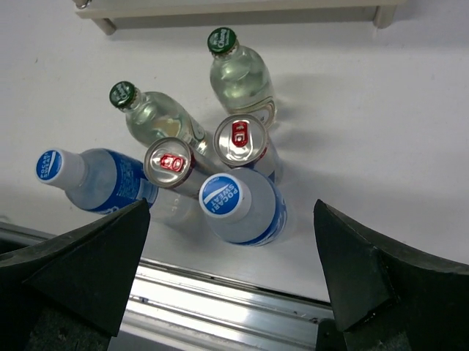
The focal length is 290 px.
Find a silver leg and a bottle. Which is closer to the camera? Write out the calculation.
Silver leg: pixel (385, 12), depth: about 37.1 cm
Bottle: pixel (239, 77), depth: about 28.7 cm
Compare the depths: 28.7 < 37.1
Closer: bottle
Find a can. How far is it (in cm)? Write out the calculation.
Pixel: (174, 167)
Opposite edges: (165, 188), (193, 149)
Size in pixels = sqrt((193 - 165)^2 + (188 - 149)^2) = 48 px
Physical size: about 4.7 cm
Distance from the camera = focal length * physical size / size in pixels = 290 * 4.7 / 48 = 28.4 cm
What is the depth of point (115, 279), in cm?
11.2
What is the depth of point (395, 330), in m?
0.070
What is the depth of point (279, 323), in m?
0.342
